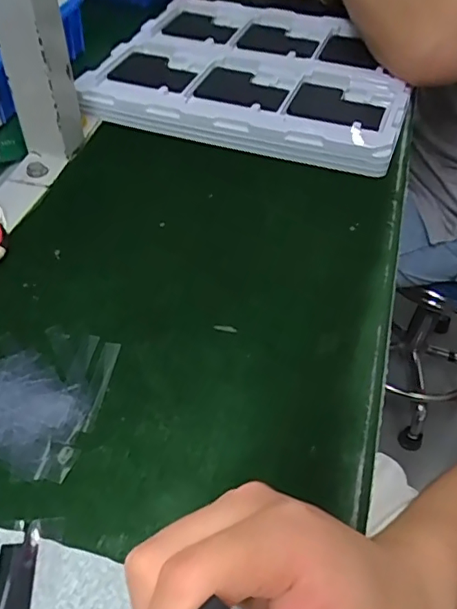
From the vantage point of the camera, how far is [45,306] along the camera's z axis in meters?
0.39

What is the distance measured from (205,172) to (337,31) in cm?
28.7

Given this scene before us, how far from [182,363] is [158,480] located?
0.265 ft

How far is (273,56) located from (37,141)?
265mm

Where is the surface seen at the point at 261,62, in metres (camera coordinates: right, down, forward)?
(0.034, -0.252, 0.578)

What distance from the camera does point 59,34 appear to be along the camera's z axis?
44.4 cm

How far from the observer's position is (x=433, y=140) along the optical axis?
737 mm

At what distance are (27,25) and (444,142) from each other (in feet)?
1.76

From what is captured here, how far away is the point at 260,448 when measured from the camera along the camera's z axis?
12.43 inches

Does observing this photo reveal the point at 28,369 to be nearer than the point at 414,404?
Yes

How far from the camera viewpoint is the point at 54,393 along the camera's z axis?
33.6 centimetres

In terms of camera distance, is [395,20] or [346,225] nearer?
[346,225]

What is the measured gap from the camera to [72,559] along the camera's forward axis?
0.27 metres

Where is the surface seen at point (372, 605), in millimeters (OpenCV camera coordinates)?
(44, 92, 167)

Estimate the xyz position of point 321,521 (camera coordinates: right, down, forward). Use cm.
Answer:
(2.9, 6.8, 17.0)

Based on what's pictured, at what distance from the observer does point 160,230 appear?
0.45 meters

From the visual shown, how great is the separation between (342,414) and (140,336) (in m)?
0.14

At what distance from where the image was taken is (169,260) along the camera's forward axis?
0.42m

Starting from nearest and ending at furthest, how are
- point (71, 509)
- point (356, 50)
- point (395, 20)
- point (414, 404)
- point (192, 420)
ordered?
point (71, 509) → point (192, 420) → point (395, 20) → point (356, 50) → point (414, 404)

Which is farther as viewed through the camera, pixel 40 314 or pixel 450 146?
pixel 450 146

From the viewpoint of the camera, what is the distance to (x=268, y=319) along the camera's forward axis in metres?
0.38

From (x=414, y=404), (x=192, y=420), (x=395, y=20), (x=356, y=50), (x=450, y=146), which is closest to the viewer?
(x=192, y=420)

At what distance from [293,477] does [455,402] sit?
2.824ft
